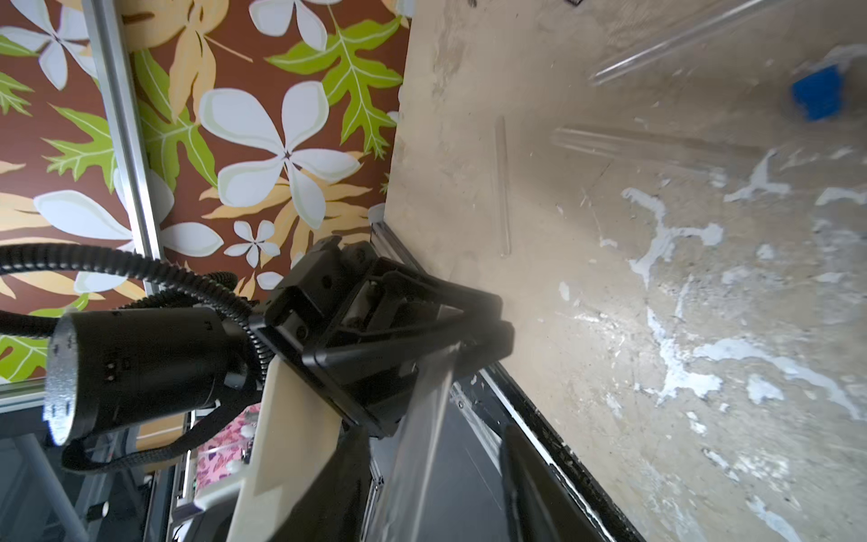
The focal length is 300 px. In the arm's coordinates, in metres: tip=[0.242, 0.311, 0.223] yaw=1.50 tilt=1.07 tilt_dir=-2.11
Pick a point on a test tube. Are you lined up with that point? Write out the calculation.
Test tube: at (696, 155)
Going straight down, the gripper lands at: (705, 341)
Offset right in the image: about -0.008 m
Offset up in the image: about 0.118 m
Image right, in the arm's axes = (cos(yaw), sin(yaw)) = (cos(1.50), sin(1.50)) = (0.071, 0.997)
Image up, in the arm's axes = (-sin(yaw), cos(yaw)) = (-0.997, 0.071)
Move = offset right * image right + offset up * image up = -0.008 * (0.071, 0.997) + 0.118 * (-0.997, 0.071) = (-0.118, 0.000) m
Goal = tip + move = (0.242, 0.311) + (-0.118, 0.000) = (0.124, 0.311) m
Distance to move = sqrt((-0.118)^2 + 0.000^2) = 0.118 m
Lined up (within 0.02 m)? 0.118 >= 0.02, so no
